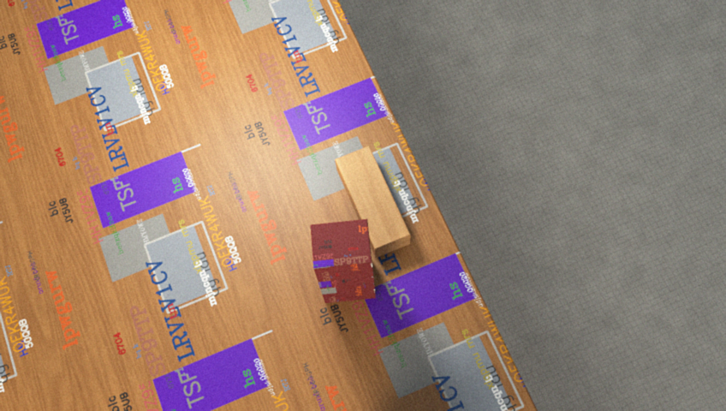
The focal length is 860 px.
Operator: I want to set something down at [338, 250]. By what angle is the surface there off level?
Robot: 0°
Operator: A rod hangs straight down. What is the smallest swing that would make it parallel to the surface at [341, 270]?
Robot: 0°
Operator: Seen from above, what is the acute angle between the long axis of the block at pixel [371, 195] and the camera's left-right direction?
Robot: 67°
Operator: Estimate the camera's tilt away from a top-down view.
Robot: 21°
